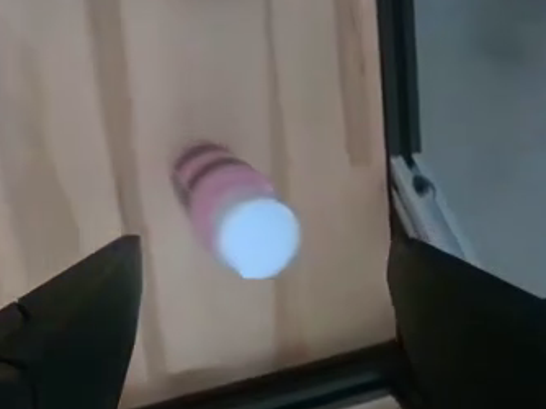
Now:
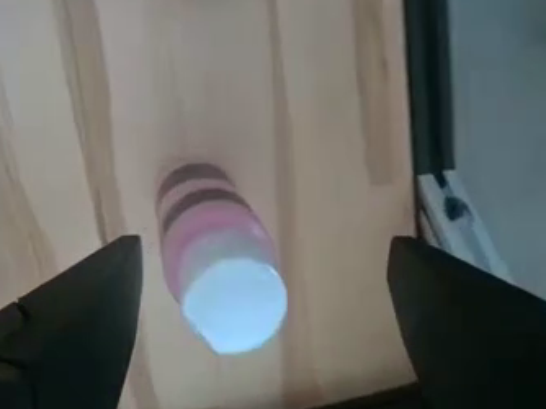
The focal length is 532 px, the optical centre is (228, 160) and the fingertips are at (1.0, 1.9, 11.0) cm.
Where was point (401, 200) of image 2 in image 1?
[376, 179]
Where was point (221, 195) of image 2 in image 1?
[232, 162]
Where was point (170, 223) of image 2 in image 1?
[192, 185]
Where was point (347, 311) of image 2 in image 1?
[331, 276]
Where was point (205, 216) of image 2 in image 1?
[226, 177]
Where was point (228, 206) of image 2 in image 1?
[239, 170]
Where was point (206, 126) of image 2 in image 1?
[212, 112]
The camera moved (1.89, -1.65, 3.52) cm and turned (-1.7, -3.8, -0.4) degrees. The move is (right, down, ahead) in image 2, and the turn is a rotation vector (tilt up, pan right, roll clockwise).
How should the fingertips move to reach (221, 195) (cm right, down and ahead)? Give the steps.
In image 1: (232, 162)
Lens distortion: small
With the camera's turn undone = (232, 162) rotated by (1.7, 3.8, 0.4) degrees = (267, 146)
Parallax in y = 146 − 195 = -49 px
Pixels from centre = 146 − 160 = -14 px
Depth = (focal length × move down − pixels from centre × move ahead) ÷ parallax = (532 × (-1.65) − (-14) × 3.52) ÷ (-49) = (-877.8 − (-49.28)) ÷ (-49) = -828.52 ÷ (-49) = 16.9 cm
Right of the camera = (x − centre x) × depth ÷ focal length = (221 − 228) × 16.9 ÷ 532 = -0.2 cm
Down from the camera = (y − centre y) × depth ÷ focal length = (195 − 160) × 16.9 ÷ 532 = 1.1 cm
Offset = (right, down, depth) − fingertips = (-0.2, 1.1, 16.9) − (1.0, 1.9, 11.0) = (-1.2, -0.8, 5.9) cm
Between the fingers? no
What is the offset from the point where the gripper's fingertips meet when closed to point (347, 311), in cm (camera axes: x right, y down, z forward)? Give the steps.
In image 1: (331, 276)
Lens distortion: small
With the camera's turn undone = (331, 276) rotated by (1.7, 3.8, 0.4) degrees = (367, 262)
Parallax in y = 262 − 311 = -49 px
Pixels from centre = 262 − 160 = 102 px
Depth = (focal length × move down − pixels from centre × move ahead) ÷ parallax = (532 × (-1.65) − 102 × 3.52) ÷ (-49) = (-877.8 − 359.04) ÷ (-49) = -1236.84 ÷ (-49) = 25.2 cm
Right of the camera = (x − centre x) × depth ÷ focal length = (347 − 228) × 25.2 ÷ 532 = 5.6 cm
Down from the camera = (y − centre y) × depth ÷ focal length = (311 − 160) × 25.2 ÷ 532 = 7.2 cm
Offset = (right, down, depth) − fingertips = (5.6, 7.2, 25.2) − (1.0, 1.9, 11.0) = (4.6, 5.3, 14.2) cm
Between the fingers? no
